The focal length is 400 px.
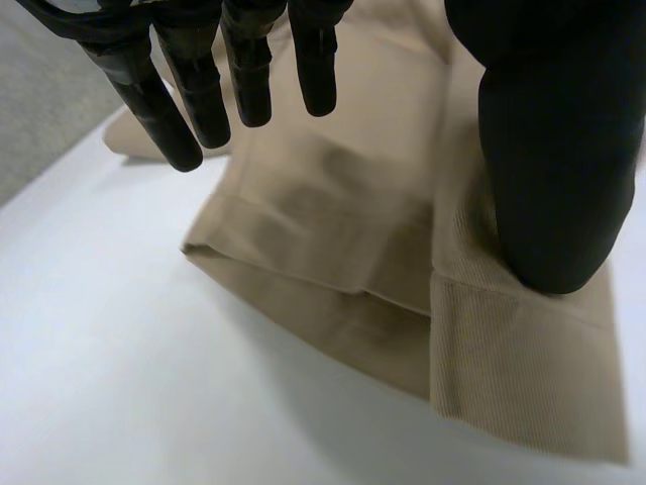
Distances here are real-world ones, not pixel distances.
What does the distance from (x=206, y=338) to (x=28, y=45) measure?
504 mm

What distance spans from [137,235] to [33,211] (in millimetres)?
232

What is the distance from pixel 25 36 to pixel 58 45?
0.032 metres

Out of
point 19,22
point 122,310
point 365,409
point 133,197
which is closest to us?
point 365,409

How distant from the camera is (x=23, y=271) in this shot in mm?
338

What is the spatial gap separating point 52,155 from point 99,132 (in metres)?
0.075

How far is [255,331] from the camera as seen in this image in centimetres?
18.9

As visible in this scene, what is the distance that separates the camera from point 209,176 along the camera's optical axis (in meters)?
0.311

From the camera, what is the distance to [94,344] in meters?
0.231

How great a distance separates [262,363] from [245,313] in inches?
1.22

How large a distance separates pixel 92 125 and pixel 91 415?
482mm

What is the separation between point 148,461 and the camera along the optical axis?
165 millimetres

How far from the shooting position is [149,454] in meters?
0.167

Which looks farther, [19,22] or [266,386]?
[19,22]

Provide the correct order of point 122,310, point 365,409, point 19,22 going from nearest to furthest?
point 365,409, point 122,310, point 19,22

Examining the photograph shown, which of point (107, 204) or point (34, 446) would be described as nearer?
point (34, 446)

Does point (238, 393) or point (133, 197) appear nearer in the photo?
point (238, 393)

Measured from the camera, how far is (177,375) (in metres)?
0.190

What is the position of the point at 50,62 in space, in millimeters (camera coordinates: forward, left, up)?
(498, 346, 233)

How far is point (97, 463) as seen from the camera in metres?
0.175

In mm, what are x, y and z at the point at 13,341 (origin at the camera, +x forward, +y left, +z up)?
(272, 215, -66)

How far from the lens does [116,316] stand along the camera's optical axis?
0.238 m

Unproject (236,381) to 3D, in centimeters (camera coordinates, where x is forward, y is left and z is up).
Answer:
(17.5, 3.9, -6.0)
